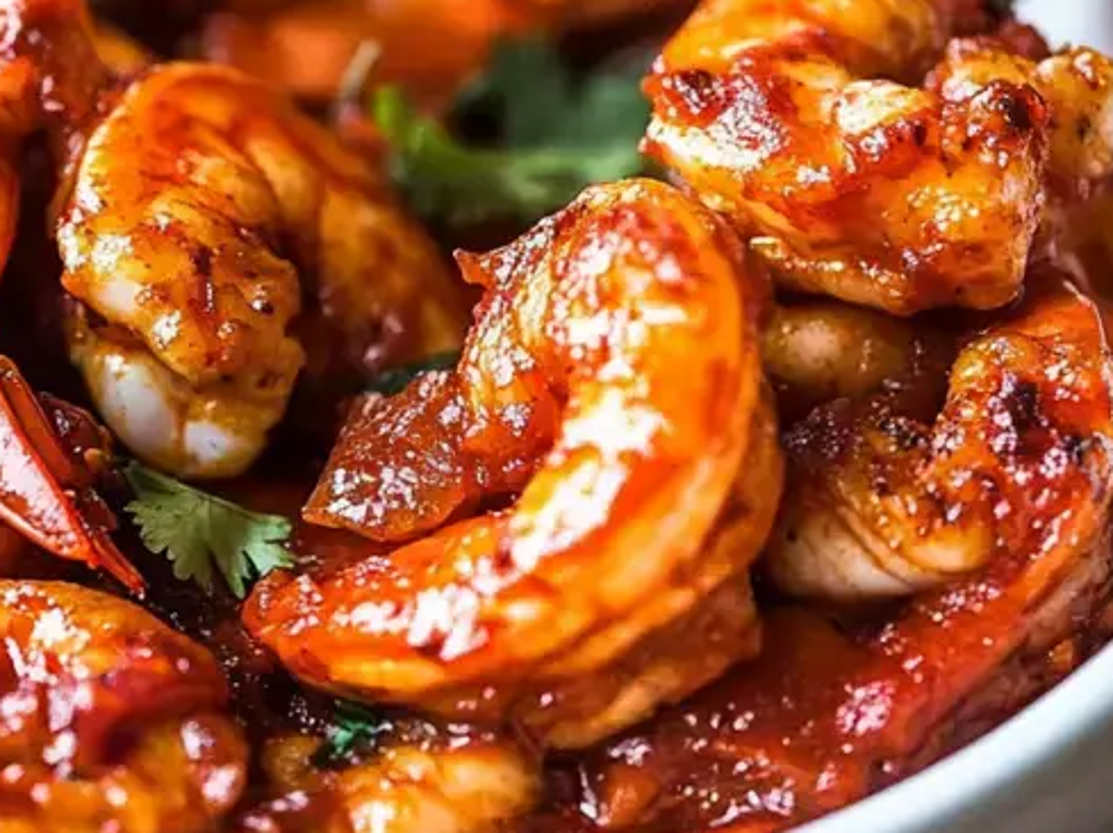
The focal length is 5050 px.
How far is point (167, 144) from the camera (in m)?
0.385
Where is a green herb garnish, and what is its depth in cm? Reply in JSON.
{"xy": [520, 144], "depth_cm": 43.1}
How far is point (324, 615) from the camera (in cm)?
36.1
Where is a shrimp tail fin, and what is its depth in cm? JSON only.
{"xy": [10, 449], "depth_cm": 36.9}
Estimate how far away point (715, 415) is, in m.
0.354
